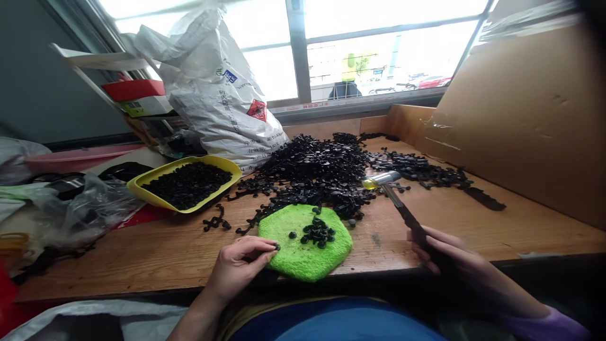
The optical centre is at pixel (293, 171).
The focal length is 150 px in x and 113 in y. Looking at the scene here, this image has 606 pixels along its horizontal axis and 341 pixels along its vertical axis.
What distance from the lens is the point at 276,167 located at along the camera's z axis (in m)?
0.553

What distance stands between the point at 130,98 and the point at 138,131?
0.540 ft

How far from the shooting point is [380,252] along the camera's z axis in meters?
0.280

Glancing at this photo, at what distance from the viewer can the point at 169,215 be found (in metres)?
0.453

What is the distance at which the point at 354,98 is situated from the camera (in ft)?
2.503

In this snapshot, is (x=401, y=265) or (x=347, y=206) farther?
(x=347, y=206)

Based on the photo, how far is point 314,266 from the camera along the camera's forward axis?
0.246 m

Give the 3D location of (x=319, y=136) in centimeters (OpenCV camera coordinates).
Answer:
(16.2, -29.1, 92.2)

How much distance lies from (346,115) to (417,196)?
64.7 centimetres

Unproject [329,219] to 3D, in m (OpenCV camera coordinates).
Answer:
(0.080, 0.141, 0.332)

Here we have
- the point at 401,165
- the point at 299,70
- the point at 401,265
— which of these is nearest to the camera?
the point at 401,265

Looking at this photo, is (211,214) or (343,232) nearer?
(343,232)

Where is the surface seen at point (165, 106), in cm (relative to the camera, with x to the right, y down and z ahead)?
(-45.9, -30.9, 53.2)

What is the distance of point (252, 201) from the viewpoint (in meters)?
0.462

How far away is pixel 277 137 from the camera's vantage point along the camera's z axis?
0.608 metres

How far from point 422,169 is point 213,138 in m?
0.704

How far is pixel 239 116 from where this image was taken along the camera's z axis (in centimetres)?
49.7

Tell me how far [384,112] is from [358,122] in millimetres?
141

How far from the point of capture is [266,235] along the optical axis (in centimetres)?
31.4

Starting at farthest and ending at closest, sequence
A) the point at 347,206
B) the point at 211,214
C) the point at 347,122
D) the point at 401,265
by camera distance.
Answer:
the point at 347,122
the point at 211,214
the point at 347,206
the point at 401,265

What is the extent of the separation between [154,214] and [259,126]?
1.676 feet

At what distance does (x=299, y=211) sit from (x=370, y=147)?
0.578m
